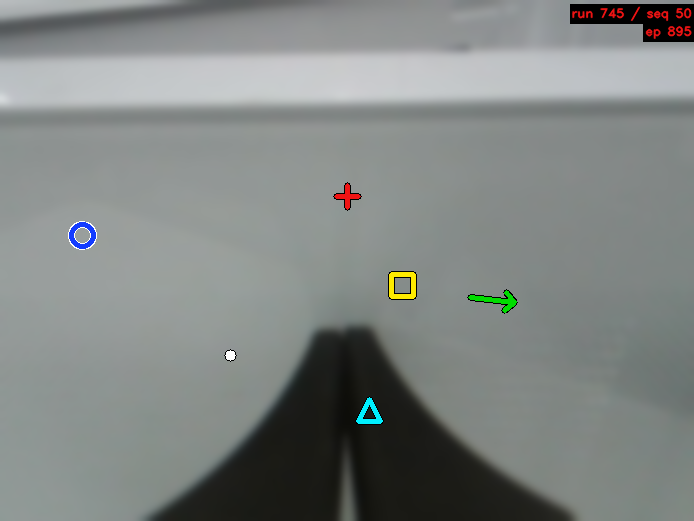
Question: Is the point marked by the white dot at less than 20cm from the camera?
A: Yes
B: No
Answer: A

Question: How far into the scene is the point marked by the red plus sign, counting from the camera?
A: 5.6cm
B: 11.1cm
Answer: B

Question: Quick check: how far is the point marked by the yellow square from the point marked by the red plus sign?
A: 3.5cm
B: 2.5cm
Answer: B

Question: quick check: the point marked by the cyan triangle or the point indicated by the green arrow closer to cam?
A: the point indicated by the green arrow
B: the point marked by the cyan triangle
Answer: B

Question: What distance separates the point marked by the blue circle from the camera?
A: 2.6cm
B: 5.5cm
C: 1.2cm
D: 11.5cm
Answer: D

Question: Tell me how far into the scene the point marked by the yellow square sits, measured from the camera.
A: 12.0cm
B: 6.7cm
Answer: A

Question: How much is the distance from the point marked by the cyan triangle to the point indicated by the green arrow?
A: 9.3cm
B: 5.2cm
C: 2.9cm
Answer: B

